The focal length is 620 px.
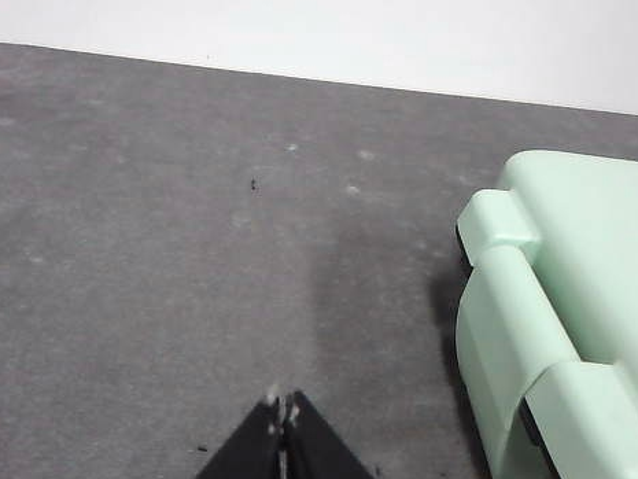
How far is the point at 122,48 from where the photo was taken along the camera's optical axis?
0.662 m

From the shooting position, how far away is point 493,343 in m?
0.252

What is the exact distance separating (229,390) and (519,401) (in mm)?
125

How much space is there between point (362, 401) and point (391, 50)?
48.6cm

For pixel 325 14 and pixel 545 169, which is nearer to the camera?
pixel 545 169

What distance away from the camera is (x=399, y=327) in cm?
33.7

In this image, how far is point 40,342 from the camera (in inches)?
11.31

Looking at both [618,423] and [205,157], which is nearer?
[618,423]

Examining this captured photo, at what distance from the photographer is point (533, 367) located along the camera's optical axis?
0.216m

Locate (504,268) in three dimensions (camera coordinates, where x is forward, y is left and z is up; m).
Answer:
(0.263, -0.076, -0.012)

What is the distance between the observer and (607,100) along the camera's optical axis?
726 mm

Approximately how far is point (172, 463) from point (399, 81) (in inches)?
21.57

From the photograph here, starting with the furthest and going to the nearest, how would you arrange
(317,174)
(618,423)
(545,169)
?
(317,174)
(545,169)
(618,423)

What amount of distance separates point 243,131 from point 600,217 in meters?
0.333

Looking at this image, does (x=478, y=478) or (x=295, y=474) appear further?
(x=478, y=478)

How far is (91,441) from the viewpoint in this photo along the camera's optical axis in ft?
0.802

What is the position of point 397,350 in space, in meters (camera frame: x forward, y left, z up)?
(0.320, -0.040, -0.057)

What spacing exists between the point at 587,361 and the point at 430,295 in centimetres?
15.0

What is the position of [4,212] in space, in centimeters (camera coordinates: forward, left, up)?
(37.8, 19.4, 1.7)

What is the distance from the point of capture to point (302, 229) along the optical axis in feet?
1.348

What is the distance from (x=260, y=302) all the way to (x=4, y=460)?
0.483 feet

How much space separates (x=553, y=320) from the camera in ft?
0.758

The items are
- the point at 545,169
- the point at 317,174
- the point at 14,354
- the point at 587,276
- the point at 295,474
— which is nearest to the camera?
the point at 295,474
